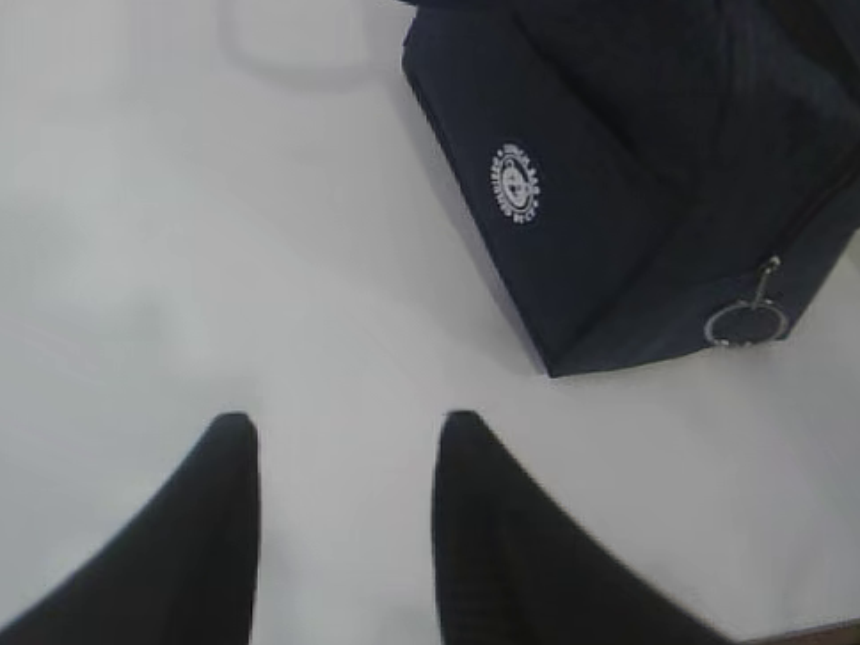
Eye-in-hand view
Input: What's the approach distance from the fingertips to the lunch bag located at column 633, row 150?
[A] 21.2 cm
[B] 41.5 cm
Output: [A] 21.2 cm
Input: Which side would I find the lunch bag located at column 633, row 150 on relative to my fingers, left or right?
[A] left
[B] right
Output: [B] right
